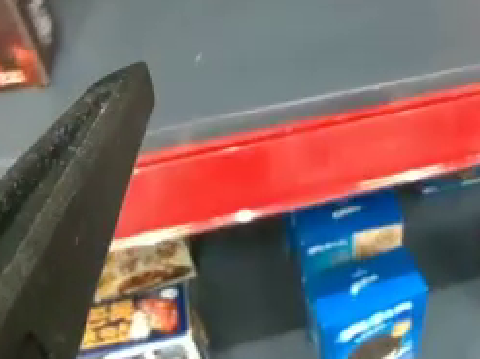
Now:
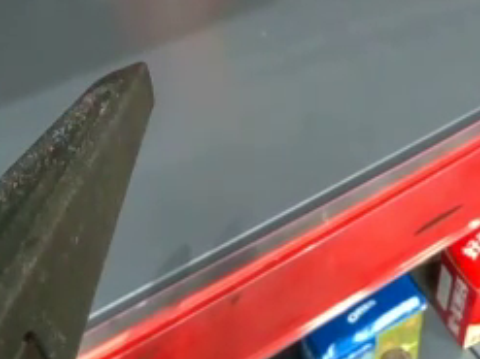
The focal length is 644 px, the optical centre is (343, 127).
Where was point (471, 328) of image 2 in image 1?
out of view
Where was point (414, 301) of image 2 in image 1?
out of view
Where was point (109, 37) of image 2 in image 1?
out of view
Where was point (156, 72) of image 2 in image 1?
out of view
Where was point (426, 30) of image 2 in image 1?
out of view
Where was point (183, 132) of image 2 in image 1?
out of view
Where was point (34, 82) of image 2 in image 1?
out of view
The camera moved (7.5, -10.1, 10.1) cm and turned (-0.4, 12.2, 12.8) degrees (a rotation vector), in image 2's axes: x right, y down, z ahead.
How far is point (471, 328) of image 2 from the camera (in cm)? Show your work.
Match in image 1: out of view, so can't triangulate
Estimated depth ~ 60.7 cm
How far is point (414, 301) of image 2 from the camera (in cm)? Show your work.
Match in image 1: out of view, so can't triangulate
Estimated depth ~ 52.9 cm
